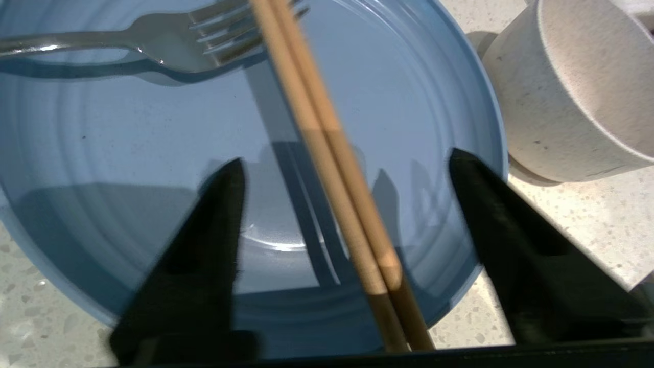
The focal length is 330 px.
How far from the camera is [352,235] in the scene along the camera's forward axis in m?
0.11

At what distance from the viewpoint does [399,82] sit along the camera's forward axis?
0.18 m

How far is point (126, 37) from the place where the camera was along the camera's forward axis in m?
0.13

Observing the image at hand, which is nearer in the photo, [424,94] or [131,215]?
[131,215]

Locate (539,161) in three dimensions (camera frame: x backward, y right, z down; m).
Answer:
(-0.183, 0.122, -0.015)

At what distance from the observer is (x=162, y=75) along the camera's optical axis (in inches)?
5.53

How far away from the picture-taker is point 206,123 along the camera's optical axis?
0.14 metres

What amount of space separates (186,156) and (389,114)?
0.327 feet

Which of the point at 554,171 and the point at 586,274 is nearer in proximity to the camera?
the point at 586,274

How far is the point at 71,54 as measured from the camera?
0.417 ft

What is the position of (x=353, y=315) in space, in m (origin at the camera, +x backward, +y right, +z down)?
(-0.131, 0.013, 0.050)

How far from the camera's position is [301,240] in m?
0.14

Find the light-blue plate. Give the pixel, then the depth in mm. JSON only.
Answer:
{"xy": [102, 153], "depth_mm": 123}

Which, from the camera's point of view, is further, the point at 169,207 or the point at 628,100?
the point at 628,100

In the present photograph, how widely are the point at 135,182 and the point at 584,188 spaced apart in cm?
27.0

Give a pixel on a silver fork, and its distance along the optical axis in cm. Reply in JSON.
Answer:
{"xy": [168, 46], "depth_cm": 14.0}

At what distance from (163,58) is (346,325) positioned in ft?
0.43

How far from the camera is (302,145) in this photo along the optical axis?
15.3cm

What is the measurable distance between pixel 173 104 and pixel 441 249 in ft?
0.43
